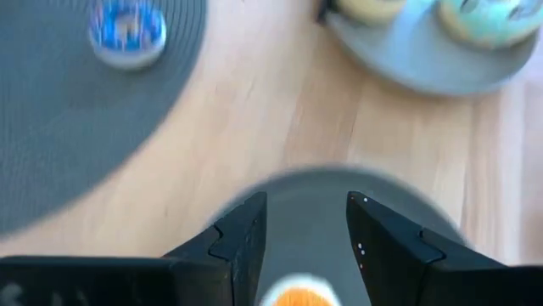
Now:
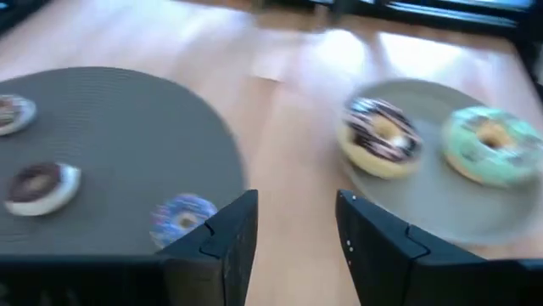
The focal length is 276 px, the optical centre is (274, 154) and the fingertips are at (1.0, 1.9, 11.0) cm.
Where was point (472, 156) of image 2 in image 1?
[468, 2]
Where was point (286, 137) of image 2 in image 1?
out of view
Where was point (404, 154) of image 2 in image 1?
out of view
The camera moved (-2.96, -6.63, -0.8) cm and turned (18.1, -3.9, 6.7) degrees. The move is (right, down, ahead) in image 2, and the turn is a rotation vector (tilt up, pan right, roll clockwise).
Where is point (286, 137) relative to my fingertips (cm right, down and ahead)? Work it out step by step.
Same point in image 1: out of view, so can't triangulate
Estimated depth ~ 31.8 cm
Right of the camera = (x - centre x) * depth / focal length = (286 - 274) * 31.8 / 276 = 1.4 cm
Down from the camera = (y - centre y) * depth / focal length = (137 - 154) * 31.8 / 276 = -2.0 cm
From the fingertips = (right, down, depth) - fingertips = (1.4, -2.0, 31.8) - (1.0, 1.9, 11.0) = (0.4, -3.9, 20.8) cm
Between the fingers? no
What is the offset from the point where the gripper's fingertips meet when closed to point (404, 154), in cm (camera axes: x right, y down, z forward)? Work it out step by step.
Same point in image 1: out of view, so can't triangulate
Estimated depth ~ 25.1 cm
Right of the camera ~ 12.0 cm
Down from the camera ~ -0.1 cm
From the fingertips = (right, down, depth) - fingertips = (12.0, -0.1, 25.1) - (1.0, 1.9, 11.0) = (11.0, -2.0, 14.1) cm
Between the fingers? no
